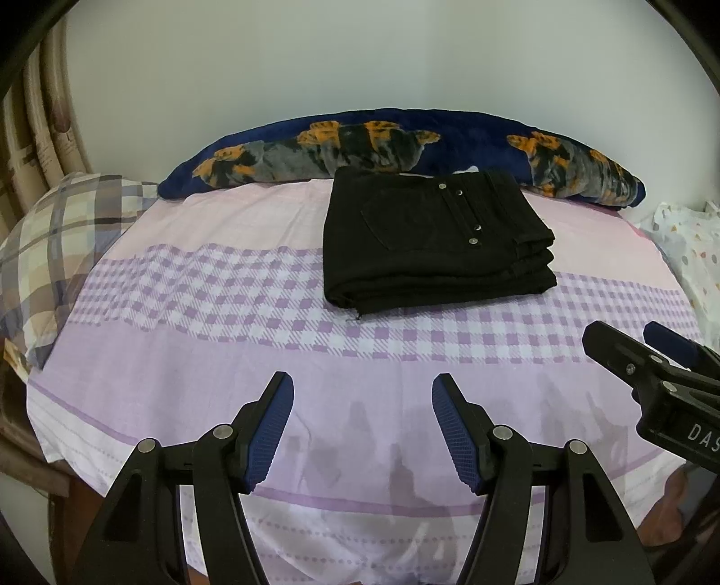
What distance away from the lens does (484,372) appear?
0.715 ft

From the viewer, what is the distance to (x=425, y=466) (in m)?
0.17

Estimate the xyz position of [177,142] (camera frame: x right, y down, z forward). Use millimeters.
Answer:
(-465, -411, 502)

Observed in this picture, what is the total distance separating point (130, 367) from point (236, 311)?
0.14 m

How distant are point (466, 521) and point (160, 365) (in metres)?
0.30

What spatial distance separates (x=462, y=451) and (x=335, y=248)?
244 mm

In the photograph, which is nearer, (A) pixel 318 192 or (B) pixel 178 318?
(B) pixel 178 318

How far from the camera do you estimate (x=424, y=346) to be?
236 millimetres

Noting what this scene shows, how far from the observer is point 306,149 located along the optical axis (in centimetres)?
40.9

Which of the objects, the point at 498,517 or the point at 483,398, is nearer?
the point at 498,517

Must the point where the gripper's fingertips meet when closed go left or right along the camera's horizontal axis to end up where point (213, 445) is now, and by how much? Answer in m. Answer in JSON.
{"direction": "left", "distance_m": 0.043}

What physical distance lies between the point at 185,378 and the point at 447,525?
24.8cm

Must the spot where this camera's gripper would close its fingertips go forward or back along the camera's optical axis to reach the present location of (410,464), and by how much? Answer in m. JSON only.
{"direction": "forward", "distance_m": 0.043}

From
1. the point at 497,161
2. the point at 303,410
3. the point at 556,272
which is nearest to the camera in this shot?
the point at 303,410

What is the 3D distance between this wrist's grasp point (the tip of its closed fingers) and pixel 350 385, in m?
0.09

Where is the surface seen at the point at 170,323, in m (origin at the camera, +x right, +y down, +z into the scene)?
(-0.208, 0.022, 0.252)

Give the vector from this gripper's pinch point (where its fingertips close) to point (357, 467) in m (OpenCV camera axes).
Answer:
(-0.002, 0.081, 0.041)

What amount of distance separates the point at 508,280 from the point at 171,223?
1.662ft

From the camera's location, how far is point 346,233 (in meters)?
0.30

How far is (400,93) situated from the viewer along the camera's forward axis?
0.44 m

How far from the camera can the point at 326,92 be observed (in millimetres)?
448

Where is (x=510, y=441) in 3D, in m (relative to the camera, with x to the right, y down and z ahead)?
(0.046, 0.042, 0.068)

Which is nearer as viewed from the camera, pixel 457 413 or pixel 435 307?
pixel 457 413

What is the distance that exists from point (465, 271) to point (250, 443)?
0.25 m

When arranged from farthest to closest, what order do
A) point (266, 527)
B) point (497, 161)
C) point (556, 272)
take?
point (497, 161) → point (556, 272) → point (266, 527)

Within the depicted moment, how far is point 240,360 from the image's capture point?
22.8cm

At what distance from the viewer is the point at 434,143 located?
15.66 inches
